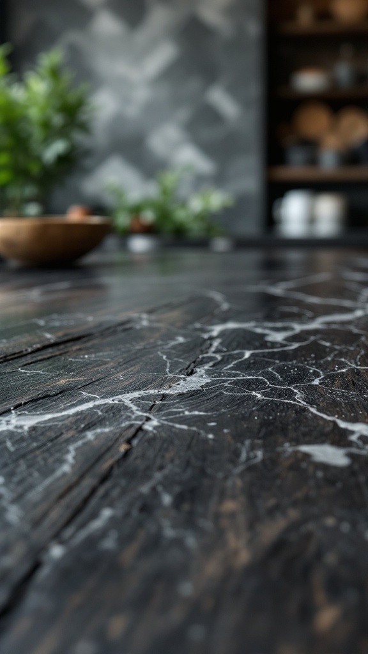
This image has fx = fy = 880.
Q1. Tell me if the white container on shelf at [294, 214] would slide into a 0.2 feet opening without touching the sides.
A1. No

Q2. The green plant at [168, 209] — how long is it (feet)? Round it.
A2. 1 foot

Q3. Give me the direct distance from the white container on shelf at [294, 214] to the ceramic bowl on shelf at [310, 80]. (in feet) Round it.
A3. 1 foot

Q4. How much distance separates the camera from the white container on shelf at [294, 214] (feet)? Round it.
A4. 7 feet

